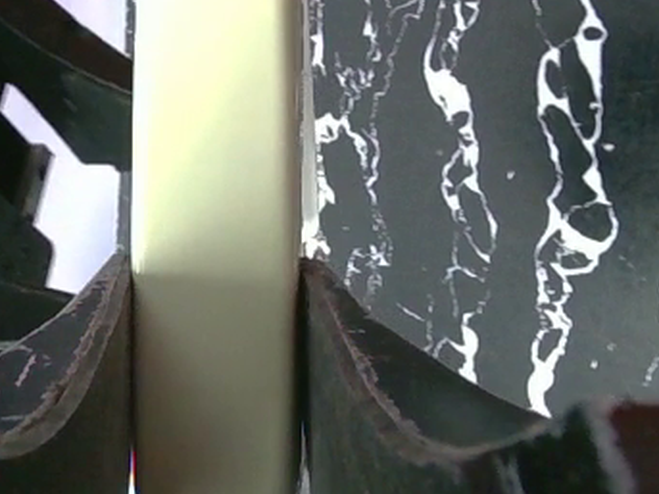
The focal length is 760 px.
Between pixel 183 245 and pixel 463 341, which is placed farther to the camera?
pixel 463 341

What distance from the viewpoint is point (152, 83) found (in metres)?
0.120

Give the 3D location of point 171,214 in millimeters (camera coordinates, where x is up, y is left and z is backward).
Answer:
(5, 26, -121)

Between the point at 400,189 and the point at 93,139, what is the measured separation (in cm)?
14.0

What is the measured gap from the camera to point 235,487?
5.07 inches

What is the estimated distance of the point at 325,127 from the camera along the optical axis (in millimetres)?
365

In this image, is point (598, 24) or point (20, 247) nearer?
point (20, 247)

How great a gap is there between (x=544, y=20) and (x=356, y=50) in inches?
3.88

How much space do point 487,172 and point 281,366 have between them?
0.187m

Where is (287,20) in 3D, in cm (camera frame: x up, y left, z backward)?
(3.7, 0.7, -12.1)

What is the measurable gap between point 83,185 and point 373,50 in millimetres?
328

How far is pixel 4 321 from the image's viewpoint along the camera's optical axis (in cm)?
18.4

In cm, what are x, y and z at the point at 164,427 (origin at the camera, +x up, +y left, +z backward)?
(-3.0, 2.8, -12.6)

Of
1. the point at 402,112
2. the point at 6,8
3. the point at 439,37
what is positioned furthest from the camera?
the point at 402,112

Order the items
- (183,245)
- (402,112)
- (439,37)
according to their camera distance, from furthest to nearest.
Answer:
1. (402,112)
2. (439,37)
3. (183,245)

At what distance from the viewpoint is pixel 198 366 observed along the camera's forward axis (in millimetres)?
124

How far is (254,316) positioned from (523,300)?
0.603ft

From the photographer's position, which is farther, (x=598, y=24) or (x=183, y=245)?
(x=598, y=24)

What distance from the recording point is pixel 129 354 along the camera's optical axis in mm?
120

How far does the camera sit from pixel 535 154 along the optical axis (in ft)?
0.907

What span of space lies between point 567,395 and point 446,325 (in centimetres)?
5.7

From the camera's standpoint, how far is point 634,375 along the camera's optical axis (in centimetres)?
25.7

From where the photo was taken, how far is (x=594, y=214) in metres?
0.262
